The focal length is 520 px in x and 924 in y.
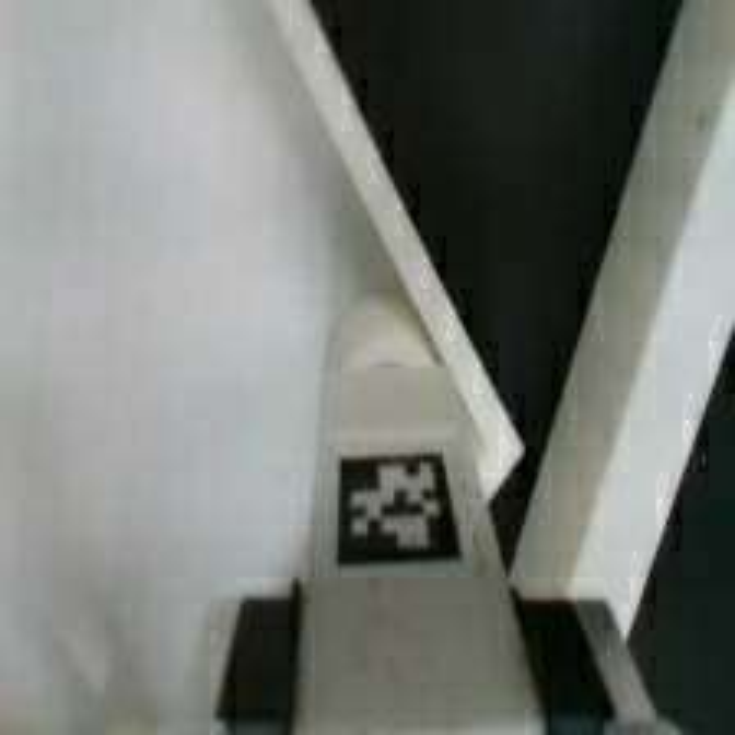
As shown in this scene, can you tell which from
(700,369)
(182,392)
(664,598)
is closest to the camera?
(700,369)

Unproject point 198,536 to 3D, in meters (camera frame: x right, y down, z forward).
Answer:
(-0.055, 0.031, 0.163)

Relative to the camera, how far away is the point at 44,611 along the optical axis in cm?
16.4

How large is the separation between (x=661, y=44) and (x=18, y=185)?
18.0 centimetres

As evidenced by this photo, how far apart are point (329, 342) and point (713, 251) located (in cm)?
10.1

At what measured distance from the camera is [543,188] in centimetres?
15.2

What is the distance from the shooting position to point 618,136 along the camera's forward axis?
5.96 inches

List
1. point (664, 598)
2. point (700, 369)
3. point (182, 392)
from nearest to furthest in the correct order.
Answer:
1. point (700, 369)
2. point (182, 392)
3. point (664, 598)

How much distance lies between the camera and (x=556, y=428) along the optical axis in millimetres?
163

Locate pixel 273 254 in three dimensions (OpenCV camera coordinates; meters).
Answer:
(-0.028, -0.017, 0.149)

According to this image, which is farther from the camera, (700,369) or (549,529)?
(549,529)

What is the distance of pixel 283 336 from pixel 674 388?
4.18 inches

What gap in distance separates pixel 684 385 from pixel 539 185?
4.9 centimetres

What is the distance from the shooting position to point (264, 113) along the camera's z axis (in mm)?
142

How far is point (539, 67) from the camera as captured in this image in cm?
14.6

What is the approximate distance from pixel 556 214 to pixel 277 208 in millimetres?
82

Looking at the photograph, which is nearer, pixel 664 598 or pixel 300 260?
pixel 300 260

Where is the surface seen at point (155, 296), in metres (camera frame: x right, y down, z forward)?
(-0.062, -0.010, 0.149)

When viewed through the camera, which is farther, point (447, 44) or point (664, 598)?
point (664, 598)

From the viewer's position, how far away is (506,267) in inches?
6.14

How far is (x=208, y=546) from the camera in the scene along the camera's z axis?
0.163 m

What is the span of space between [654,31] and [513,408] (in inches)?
2.84

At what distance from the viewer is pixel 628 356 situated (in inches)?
5.43
